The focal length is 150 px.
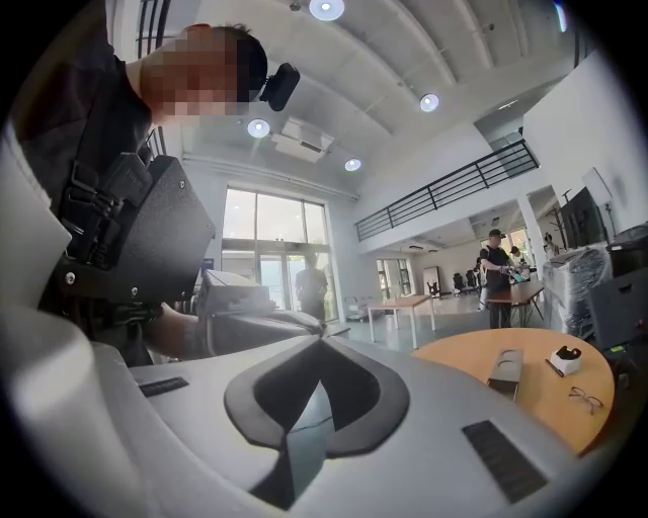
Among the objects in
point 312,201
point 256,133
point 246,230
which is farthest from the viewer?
point 312,201

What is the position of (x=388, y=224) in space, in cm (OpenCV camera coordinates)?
(252.1, -129.1, 569.7)

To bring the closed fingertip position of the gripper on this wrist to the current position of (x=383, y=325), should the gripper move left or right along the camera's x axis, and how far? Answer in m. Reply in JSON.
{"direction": "right", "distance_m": 1.828}

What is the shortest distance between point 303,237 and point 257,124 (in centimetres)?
395.7

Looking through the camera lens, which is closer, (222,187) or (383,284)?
(222,187)

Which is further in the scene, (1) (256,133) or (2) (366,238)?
(2) (366,238)

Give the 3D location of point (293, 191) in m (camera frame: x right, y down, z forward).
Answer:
(-1.195, -2.500, 5.540)

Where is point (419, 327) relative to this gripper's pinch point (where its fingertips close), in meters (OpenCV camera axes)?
(2.550, 1.832, 3.376)

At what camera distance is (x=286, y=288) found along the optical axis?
500.3 cm

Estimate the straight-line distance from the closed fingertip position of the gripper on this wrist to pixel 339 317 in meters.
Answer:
6.085

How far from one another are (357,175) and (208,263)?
7089mm

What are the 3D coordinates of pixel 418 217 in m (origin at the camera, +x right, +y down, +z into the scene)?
(3.197, -1.350, 4.621)

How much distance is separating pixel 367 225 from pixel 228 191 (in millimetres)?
5616

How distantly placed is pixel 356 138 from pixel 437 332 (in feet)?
22.618

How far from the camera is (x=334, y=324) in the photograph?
5.298m

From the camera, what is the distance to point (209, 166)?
374.3 centimetres

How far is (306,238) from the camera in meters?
5.869

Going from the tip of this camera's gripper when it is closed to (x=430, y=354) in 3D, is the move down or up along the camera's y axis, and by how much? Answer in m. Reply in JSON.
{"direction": "down", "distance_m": 0.592}

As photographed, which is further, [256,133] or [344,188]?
[344,188]

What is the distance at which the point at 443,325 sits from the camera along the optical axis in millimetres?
3154

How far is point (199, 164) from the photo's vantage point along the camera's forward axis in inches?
139.63

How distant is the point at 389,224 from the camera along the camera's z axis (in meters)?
5.655

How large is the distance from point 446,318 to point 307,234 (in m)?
5.564

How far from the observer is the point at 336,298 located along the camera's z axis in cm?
585.2

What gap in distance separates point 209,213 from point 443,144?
7.848 m

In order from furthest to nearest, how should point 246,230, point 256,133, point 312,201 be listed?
point 312,201
point 246,230
point 256,133

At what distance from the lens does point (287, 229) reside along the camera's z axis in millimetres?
5493
